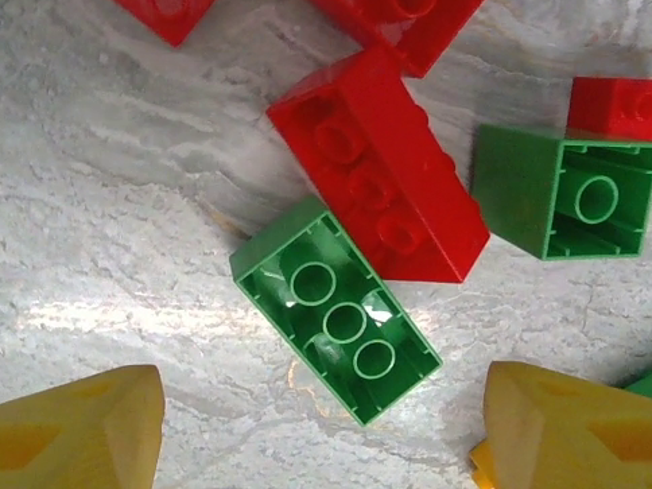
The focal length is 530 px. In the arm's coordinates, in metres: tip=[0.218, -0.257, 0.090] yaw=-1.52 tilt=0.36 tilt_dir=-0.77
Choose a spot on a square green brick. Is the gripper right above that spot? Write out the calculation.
Square green brick: at (566, 194)
Going straight down, the gripper lands at: (265, 278)
Offset right in the picture ≈ 0.077 m
Offset up in the picture ≈ 0.023 m
Picture right, in the arm's axes = (cos(yaw), sin(yaw)) = (cos(-1.52), sin(-1.52)) = (0.051, -0.999)
Picture up, in the arm's axes = (-sin(yaw), cos(yaw)) = (0.999, 0.051)
Move = offset right * picture right + offset up * picture up = 0.077 * (0.051, -0.999) + 0.023 * (0.999, 0.051) = (0.027, -0.076) m
Target = tip + move = (0.218, -0.257) + (0.027, -0.076) = (0.245, -0.333) m
Length of the move = sqrt(0.027^2 + (-0.076)^2) = 0.081 m
Lined up (within 0.02 m)? 0.081 >= 0.02, so no
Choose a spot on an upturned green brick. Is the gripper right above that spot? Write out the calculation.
Upturned green brick: at (337, 309)
Going straight down, the gripper lands at: (265, 278)
Offset right in the picture ≈ 0.021 m
Offset up in the picture ≈ -0.013 m
Picture right, in the arm's axes = (cos(yaw), sin(yaw)) = (cos(-1.52), sin(-1.52)) = (0.051, -0.999)
Picture up, in the arm's axes = (-sin(yaw), cos(yaw)) = (0.999, 0.051)
Move = offset right * picture right + offset up * picture up = 0.021 * (0.051, -0.999) + (-0.013) * (0.999, 0.051) = (-0.012, -0.022) m
Target = tip + move = (0.218, -0.257) + (-0.012, -0.022) = (0.206, -0.279) m
Length of the move = sqrt((-0.012)^2 + (-0.022)^2) = 0.025 m
Lined up (within 0.02 m)? 0.025 >= 0.02, so no
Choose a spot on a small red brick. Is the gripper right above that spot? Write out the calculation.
Small red brick: at (637, 117)
Going straight down, the gripper lands at: (265, 278)
Offset right in the picture ≈ 0.112 m
Offset up in the picture ≈ 0.042 m
Picture right, in the arm's axes = (cos(yaw), sin(yaw)) = (cos(-1.52), sin(-1.52)) = (0.051, -0.999)
Picture up, in the arm's axes = (-sin(yaw), cos(yaw)) = (0.999, 0.051)
Move = offset right * picture right + offset up * picture up = 0.112 * (0.051, -0.999) + 0.042 * (0.999, 0.051) = (0.048, -0.110) m
Target = tip + move = (0.218, -0.257) + (0.048, -0.110) = (0.266, -0.367) m
Length of the move = sqrt(0.048^2 + (-0.110)^2) = 0.120 m
Lined up (within 0.02 m)? 0.120 >= 0.02, so no
